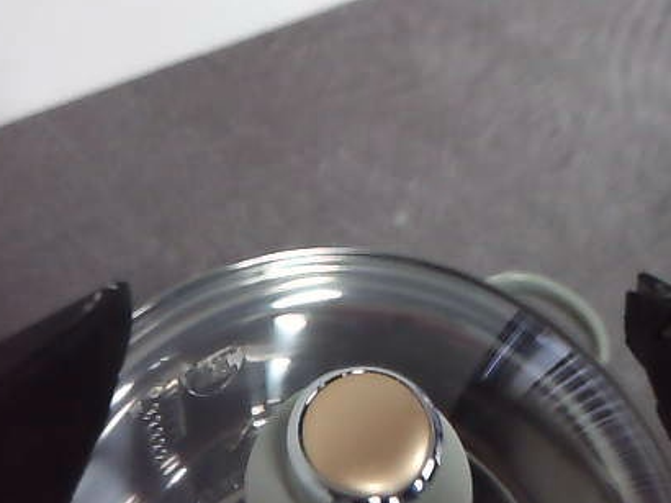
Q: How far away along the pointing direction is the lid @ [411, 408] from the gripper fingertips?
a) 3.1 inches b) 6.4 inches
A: a
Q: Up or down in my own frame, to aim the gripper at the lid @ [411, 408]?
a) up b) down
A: b
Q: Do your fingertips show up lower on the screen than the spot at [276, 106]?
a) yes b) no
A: a
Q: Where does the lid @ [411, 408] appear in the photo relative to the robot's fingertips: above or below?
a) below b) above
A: a
